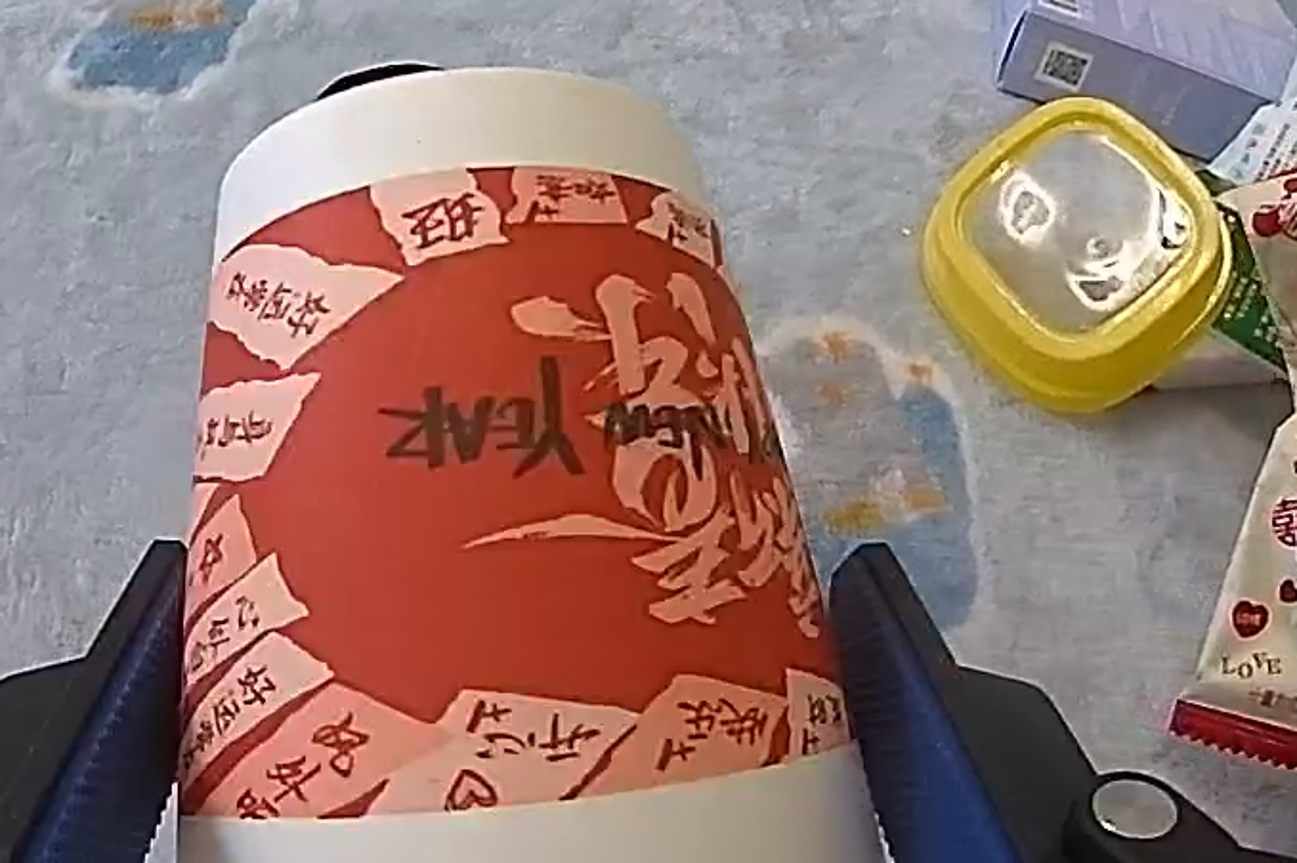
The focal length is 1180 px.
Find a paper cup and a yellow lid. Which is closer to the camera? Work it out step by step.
Paper cup: pixel (516, 726), depth ≈ 8.1 cm
Yellow lid: pixel (1080, 260), depth ≈ 24.9 cm
Depths: 8.1 < 24.9
Answer: paper cup
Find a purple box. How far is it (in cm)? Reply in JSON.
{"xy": [1175, 62], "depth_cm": 31.2}
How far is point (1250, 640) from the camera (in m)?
0.181
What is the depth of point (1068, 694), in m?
0.206
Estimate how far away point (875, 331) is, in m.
0.268
